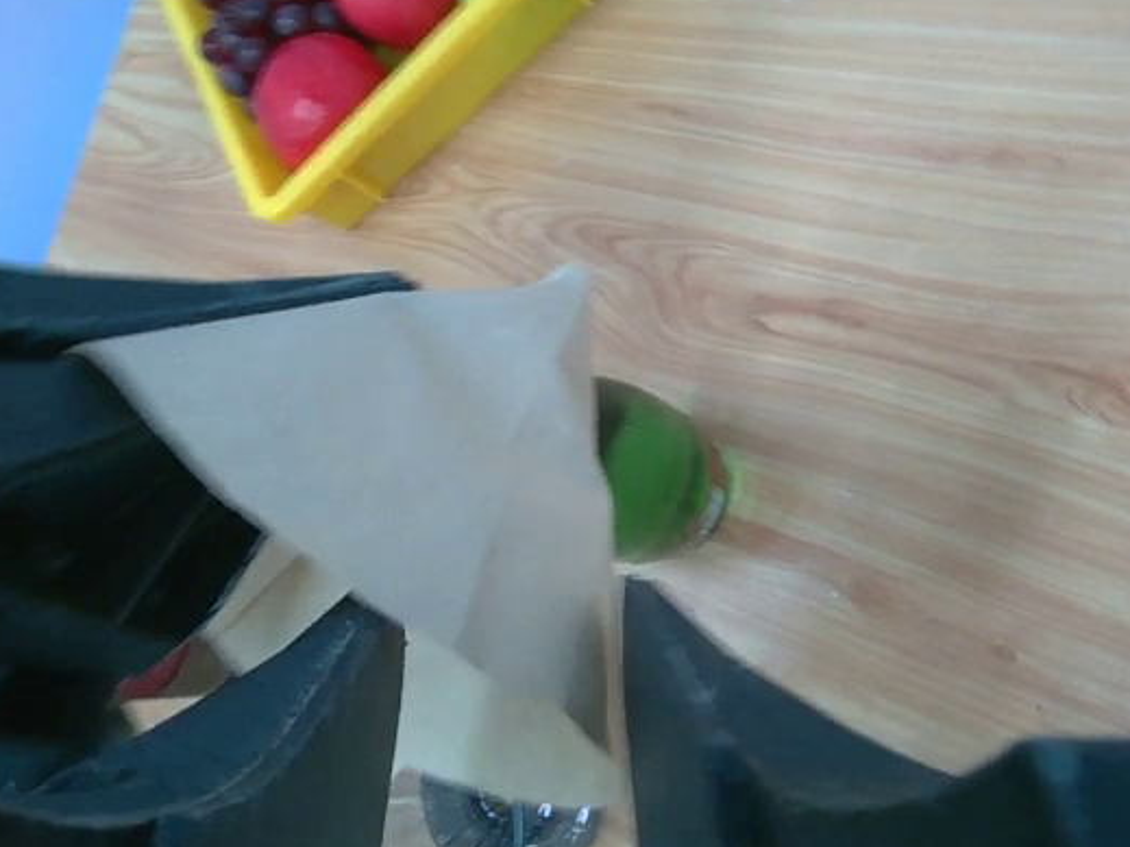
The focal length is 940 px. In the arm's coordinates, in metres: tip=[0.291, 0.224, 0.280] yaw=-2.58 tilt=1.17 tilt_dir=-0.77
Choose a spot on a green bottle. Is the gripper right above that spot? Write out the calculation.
Green bottle: at (665, 469)
Spot straight below the gripper: (474, 597)
Error right in the picture ~ -0.038 m, ignoring height (the point only appears right of the landing spot because of the viewpoint)
Error up in the picture ~ 0.067 m
Picture right, in the arm's axes = (cos(yaw), sin(yaw)) = (cos(-2.58), sin(-2.58)) = (-0.846, -0.533)
Picture up, in the arm's axes = (-sin(yaw), cos(yaw)) = (0.533, -0.846)
Move = error right * picture right + error up * picture up = -0.038 * (-0.846, -0.533) + 0.067 * (0.533, -0.846) = (0.068, -0.036) m
Target = tip + move = (0.291, 0.224) + (0.068, -0.036) = (0.359, 0.188) m
Distance to move = sqrt(0.068**2 + (-0.036)**2) = 0.077 m
Lined up (within 0.02 m)? 0.077 >= 0.02, so no
